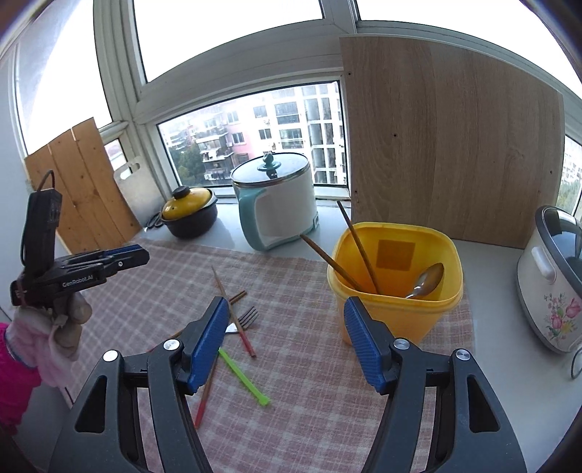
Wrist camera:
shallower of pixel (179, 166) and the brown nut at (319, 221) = Brown nut not visible
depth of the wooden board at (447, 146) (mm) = 312
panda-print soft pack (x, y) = Not in the image
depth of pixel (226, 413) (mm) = 229
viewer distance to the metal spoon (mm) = 233
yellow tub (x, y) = (397, 287)
